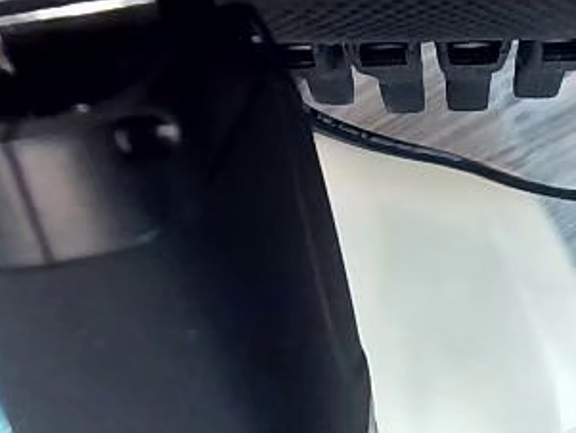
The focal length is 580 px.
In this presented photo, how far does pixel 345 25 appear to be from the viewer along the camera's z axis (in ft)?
0.227

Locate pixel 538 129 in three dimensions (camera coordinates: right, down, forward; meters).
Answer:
(0.288, -0.100, 0.624)

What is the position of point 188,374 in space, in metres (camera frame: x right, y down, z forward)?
(-0.009, 0.015, 0.057)

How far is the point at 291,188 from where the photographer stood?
6.3 centimetres

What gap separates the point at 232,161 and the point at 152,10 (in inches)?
0.58

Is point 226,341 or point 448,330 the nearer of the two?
point 226,341

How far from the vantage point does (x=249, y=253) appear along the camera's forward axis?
5.7cm

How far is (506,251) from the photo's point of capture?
14.94 inches

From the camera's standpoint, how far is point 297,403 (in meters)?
0.064

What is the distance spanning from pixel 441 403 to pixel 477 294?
0.249ft

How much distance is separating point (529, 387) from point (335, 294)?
31.8cm

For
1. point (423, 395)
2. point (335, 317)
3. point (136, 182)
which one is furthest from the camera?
point (423, 395)

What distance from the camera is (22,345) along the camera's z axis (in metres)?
0.058

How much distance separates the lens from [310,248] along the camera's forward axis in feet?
0.216

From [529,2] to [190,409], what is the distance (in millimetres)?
55

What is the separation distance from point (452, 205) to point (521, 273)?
0.084m

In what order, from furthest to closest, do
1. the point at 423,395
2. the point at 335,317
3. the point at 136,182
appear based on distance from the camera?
1. the point at 423,395
2. the point at 335,317
3. the point at 136,182

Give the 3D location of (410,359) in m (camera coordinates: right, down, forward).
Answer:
(0.059, 0.069, 0.277)

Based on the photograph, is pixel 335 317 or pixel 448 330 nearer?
pixel 335 317

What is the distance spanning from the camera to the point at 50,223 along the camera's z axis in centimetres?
5.0

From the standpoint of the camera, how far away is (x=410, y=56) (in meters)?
0.100

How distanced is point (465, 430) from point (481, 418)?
0.013 metres

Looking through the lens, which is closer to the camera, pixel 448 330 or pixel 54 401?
pixel 54 401
